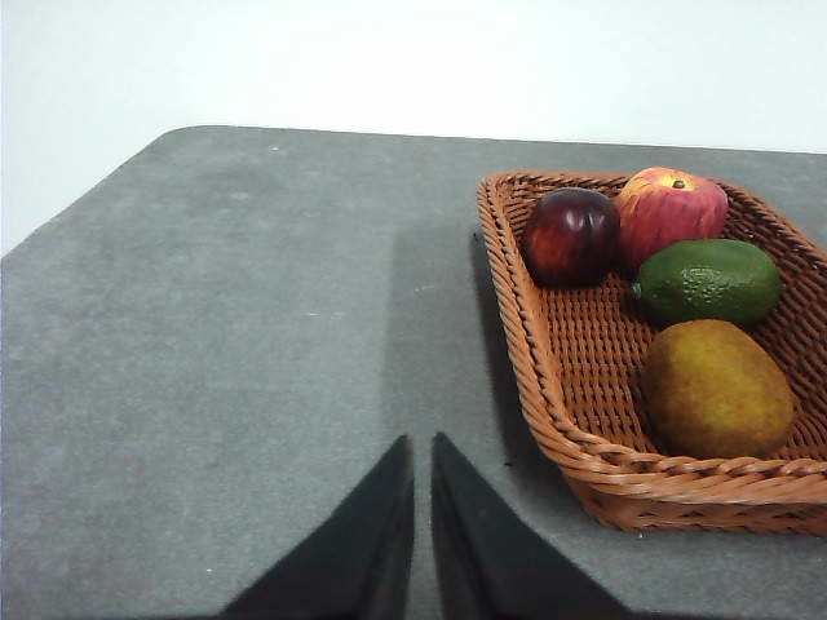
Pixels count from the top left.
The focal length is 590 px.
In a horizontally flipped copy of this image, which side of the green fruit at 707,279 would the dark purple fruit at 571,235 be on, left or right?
right
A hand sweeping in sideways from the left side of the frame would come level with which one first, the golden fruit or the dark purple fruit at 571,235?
the dark purple fruit
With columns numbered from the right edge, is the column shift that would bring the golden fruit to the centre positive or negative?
positive
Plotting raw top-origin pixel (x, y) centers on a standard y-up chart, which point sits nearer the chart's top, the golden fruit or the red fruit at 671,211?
the golden fruit
